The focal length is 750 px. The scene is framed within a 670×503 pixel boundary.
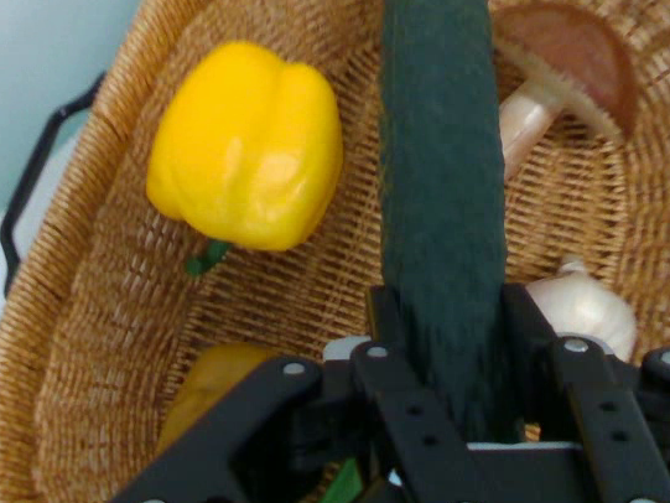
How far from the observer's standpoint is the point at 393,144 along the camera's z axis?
0.670 ft

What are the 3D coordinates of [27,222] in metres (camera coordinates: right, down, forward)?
(-0.150, -0.014, 0.367)

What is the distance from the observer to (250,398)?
13.5 cm

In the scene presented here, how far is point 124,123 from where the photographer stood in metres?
0.301

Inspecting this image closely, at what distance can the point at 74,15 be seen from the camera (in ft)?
1.299

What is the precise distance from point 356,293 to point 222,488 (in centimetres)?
23.4

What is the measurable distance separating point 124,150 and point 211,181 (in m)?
0.051

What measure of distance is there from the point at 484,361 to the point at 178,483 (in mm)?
89

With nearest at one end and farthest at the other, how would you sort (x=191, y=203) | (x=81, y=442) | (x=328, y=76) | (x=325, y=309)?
(x=191, y=203) < (x=81, y=442) < (x=325, y=309) < (x=328, y=76)

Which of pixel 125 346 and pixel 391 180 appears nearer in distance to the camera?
pixel 391 180

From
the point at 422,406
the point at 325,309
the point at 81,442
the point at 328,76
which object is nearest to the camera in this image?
the point at 422,406

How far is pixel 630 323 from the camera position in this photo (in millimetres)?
289

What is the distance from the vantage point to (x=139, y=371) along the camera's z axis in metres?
0.328

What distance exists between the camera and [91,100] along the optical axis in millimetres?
384

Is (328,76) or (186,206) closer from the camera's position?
(186,206)

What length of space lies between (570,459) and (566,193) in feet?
0.804

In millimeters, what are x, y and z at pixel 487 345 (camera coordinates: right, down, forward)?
(36, 22, 179)

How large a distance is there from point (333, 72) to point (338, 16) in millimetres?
27

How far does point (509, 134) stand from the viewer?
31.9cm

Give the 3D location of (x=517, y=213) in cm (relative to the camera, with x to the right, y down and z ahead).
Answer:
(8.4, -1.7, 34.7)

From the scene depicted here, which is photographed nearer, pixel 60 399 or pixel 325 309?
pixel 60 399

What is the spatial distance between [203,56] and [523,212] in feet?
0.528

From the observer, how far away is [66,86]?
0.386 m
